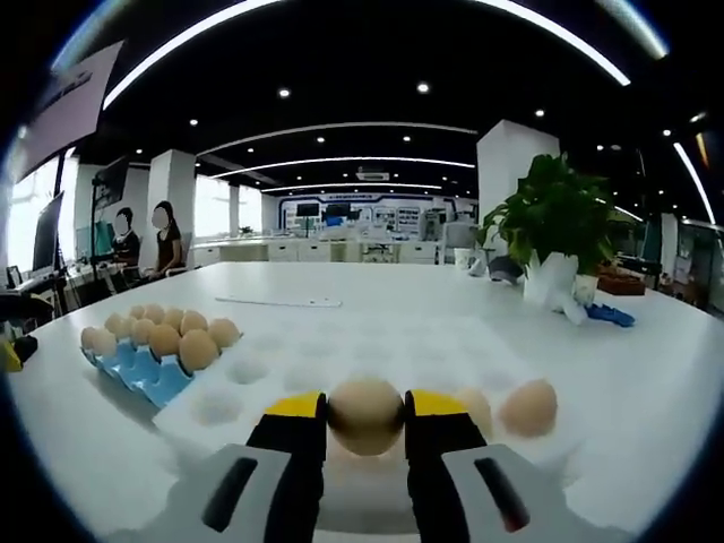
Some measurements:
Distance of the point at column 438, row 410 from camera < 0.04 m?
no
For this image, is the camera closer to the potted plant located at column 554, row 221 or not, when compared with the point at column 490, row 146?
yes
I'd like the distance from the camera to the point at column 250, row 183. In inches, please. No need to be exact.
Roughly 217 in from the viewpoint.
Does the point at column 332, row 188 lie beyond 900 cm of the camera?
no
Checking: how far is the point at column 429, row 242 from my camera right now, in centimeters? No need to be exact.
Roughly 279 cm.
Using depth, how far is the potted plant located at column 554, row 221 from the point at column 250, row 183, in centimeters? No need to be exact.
~672 cm
